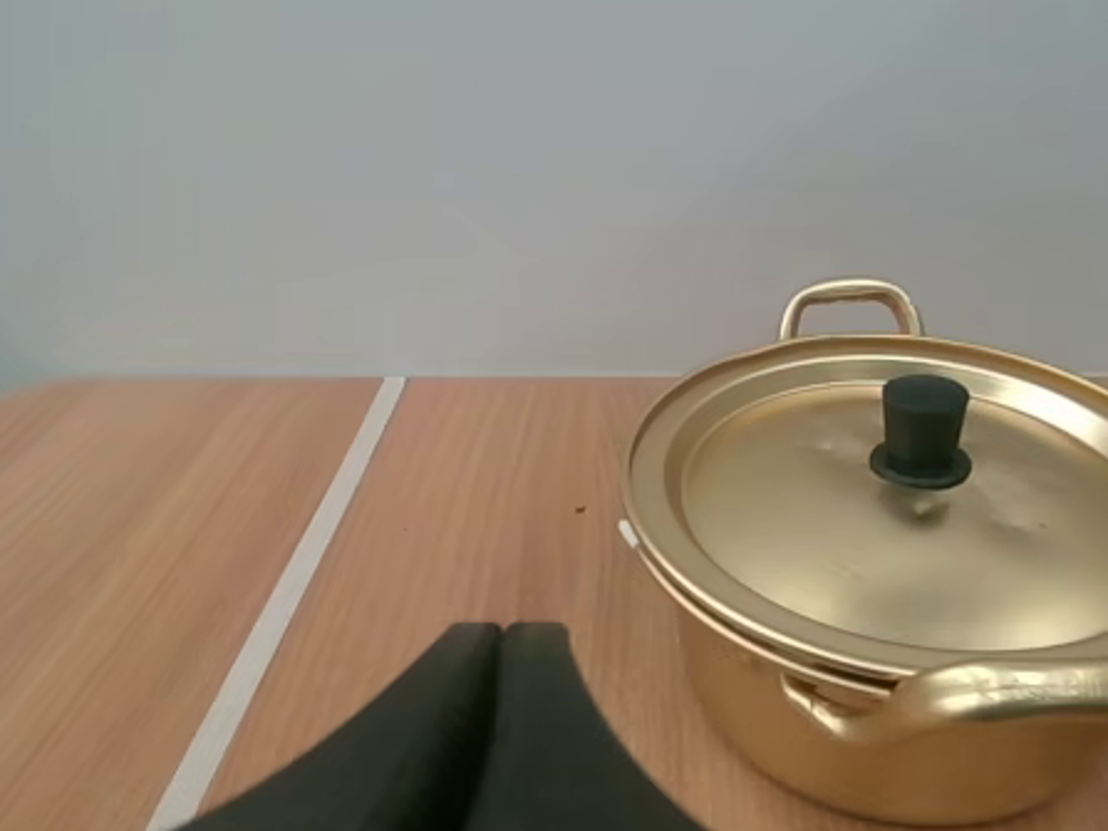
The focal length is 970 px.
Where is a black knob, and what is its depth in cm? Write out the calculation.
Pixel: (920, 432)
Opposite edges: (919, 375), (919, 489)
Size in pixels = 489 − 375 = 114 px
Actual size ≈ 3.2 cm
Distance from the camera = focal length × actual size / size in pixels = 970 × 3.2 / 114 = 27.2 cm
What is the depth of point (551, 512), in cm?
39.7
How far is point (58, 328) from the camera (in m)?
0.503
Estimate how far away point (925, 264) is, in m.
0.455
